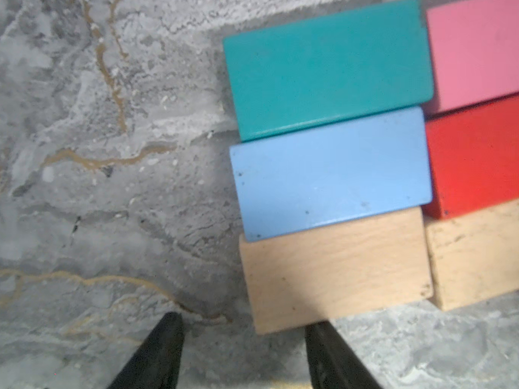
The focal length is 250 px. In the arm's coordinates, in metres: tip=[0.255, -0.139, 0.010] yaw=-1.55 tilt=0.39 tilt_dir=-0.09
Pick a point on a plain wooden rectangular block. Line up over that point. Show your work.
Plain wooden rectangular block: at (347, 268)
Where the gripper would land: (245, 322)
Gap right in the image ≈ 0.033 m
Gap up in the image ≈ 0.025 m
Image right, in the arm's axes = (cos(yaw), sin(yaw)) = (cos(-1.55), sin(-1.55)) = (0.021, -1.000)
Image up, in the arm's axes = (-sin(yaw), cos(yaw)) = (1.000, 0.021)
Move = gap right * image right + gap up * image up = 0.033 * (0.021, -1.000) + 0.025 * (1.000, 0.021) = (0.026, -0.032) m
New position = tip + move = (0.255, -0.139) + (0.026, -0.032) = (0.281, -0.171) m
Length of the move = sqrt(0.026^2 + (-0.032)^2) = 0.041 m
Already lined up (within 0.02 m)? 0.041 >= 0.02, so no
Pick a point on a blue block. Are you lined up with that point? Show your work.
Blue block: at (350, 170)
Where the gripper would land: (245, 322)
Gap right in the image ≈ 0.032 m
Gap up in the image ≈ 0.055 m
Image right, in the arm's axes = (cos(yaw), sin(yaw)) = (cos(-1.55), sin(-1.55)) = (0.021, -1.000)
Image up, in the arm's axes = (-sin(yaw), cos(yaw)) = (1.000, 0.021)
Move = gap right * image right + gap up * image up = 0.032 * (0.021, -1.000) + 0.055 * (1.000, 0.021) = (0.056, -0.031) m
New position = tip + move = (0.255, -0.139) + (0.056, -0.031) = (0.311, -0.170) m
Length of the move = sqrt(0.056^2 + (-0.031)^2) = 0.064 m
Lined up (within 0.02 m)? 0.064 >= 0.02, so no
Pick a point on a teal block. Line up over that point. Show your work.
Teal block: at (322, 70)
Where the gripper would land: (245, 322)
Gap right in the image ≈ 0.023 m
Gap up in the image ≈ 0.083 m
Image right, in the arm's axes = (cos(yaw), sin(yaw)) = (cos(-1.55), sin(-1.55)) = (0.021, -1.000)
Image up, in the arm's axes = (-sin(yaw), cos(yaw)) = (1.000, 0.021)
Move = gap right * image right + gap up * image up = 0.023 * (0.021, -1.000) + 0.083 * (1.000, 0.021) = (0.083, -0.021) m
New position = tip + move = (0.255, -0.139) + (0.083, -0.021) = (0.338, -0.160) m
Length of the move = sqrt(0.083^2 + (-0.021)^2) = 0.086 m
Already lined up (within 0.02 m)? 0.086 >= 0.02, so no
